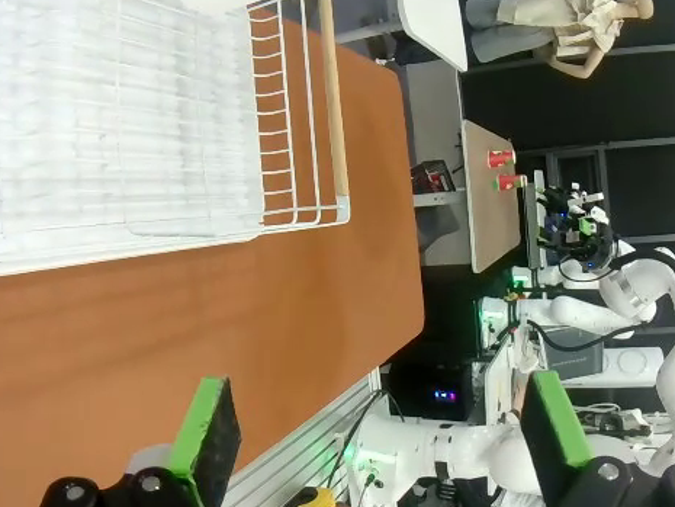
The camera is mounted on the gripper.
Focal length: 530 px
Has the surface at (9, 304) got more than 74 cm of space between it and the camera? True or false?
false

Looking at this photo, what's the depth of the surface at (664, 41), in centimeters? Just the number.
304.9

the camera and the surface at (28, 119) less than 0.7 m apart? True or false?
true

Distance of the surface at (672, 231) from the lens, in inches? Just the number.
129.1

